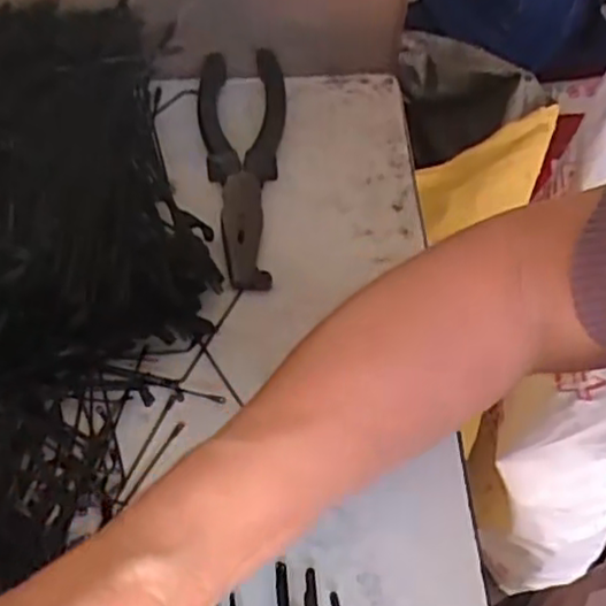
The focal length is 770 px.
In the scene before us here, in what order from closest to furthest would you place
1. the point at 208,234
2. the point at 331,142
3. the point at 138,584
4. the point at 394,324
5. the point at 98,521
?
the point at 138,584, the point at 394,324, the point at 98,521, the point at 208,234, the point at 331,142

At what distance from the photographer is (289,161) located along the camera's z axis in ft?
1.516

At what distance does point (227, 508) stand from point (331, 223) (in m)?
0.240

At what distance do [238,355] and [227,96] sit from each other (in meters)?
0.204

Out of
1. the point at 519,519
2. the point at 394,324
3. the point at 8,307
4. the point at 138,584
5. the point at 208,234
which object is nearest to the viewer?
the point at 138,584

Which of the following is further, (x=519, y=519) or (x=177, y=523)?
(x=519, y=519)

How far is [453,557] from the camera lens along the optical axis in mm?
311

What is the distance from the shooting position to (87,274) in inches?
14.35

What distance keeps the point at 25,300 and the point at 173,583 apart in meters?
0.188

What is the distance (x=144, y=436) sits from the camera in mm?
346

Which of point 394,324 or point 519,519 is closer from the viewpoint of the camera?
point 394,324

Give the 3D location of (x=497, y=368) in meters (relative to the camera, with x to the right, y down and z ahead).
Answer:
(0.073, 0.025, 0.293)

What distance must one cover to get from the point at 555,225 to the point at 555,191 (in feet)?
1.625

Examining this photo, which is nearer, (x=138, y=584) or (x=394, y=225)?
(x=138, y=584)

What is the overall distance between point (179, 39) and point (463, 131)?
328 mm

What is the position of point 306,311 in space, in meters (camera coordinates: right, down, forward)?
(0.002, 0.005, 0.393)

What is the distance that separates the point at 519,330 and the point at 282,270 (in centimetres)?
15.1

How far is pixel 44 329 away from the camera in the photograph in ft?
1.163

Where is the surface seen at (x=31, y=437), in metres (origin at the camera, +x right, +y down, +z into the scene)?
(-0.121, 0.060, 0.337)

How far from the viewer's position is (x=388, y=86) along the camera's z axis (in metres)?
0.518

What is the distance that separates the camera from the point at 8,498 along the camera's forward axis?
31.3cm

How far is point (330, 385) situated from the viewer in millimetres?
258

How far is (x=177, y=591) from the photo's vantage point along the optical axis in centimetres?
20.8
